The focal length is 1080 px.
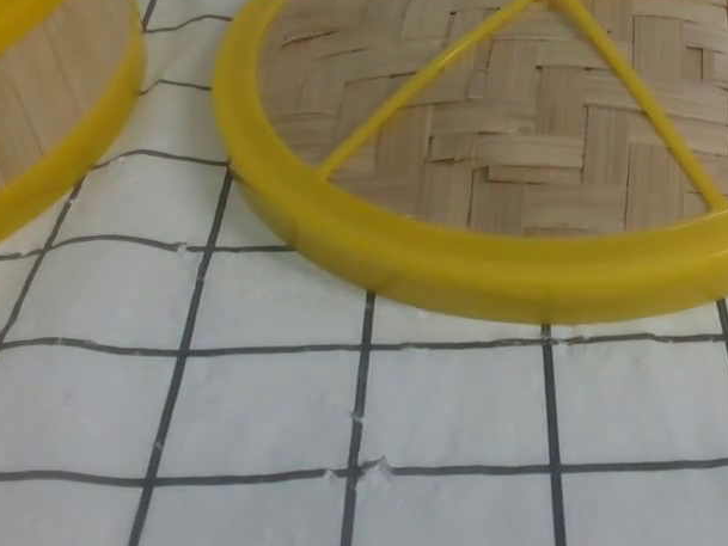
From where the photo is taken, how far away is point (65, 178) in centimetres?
34.7

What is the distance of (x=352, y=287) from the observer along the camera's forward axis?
305 mm

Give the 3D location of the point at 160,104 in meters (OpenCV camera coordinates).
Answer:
(-0.069, -0.057, 0.374)

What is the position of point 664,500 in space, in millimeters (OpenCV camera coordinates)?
(69, 52, 246)

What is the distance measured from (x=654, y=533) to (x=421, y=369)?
0.073 meters

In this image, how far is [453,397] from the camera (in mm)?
274

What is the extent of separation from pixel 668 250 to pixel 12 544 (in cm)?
17.3

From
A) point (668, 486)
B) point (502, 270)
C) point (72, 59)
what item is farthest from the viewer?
point (72, 59)

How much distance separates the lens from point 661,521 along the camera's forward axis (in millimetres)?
242

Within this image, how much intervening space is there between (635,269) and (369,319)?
73 millimetres

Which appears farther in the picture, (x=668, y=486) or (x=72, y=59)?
(x=72, y=59)

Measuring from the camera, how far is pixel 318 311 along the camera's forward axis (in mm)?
300

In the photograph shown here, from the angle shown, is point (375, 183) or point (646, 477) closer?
point (646, 477)

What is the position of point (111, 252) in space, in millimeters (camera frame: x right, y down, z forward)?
(-73, -6, 325)

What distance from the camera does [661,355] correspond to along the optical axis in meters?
0.275

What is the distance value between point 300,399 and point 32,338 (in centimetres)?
7.9

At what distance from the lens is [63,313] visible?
0.310 m

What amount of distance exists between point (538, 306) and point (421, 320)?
0.107 ft

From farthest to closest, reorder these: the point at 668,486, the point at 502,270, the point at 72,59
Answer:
the point at 72,59, the point at 502,270, the point at 668,486

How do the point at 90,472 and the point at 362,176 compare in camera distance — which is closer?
the point at 90,472

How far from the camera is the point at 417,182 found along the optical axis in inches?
11.86

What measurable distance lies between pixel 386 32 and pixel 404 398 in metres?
0.129

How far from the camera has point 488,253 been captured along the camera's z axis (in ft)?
0.928
